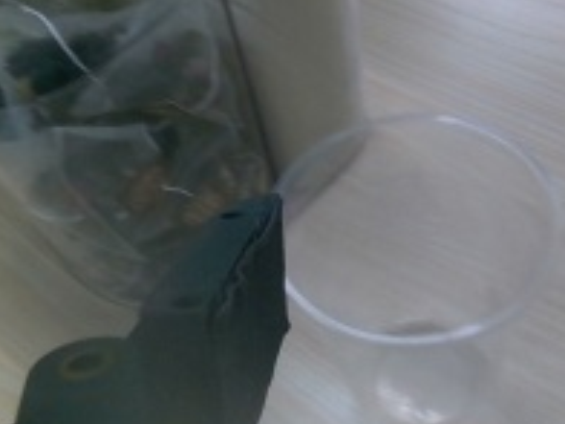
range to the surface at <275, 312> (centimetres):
9.8
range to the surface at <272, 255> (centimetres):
9.8
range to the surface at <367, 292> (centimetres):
25.0
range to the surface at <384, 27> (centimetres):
35.7
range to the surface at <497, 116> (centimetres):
29.3
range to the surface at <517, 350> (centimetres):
22.2
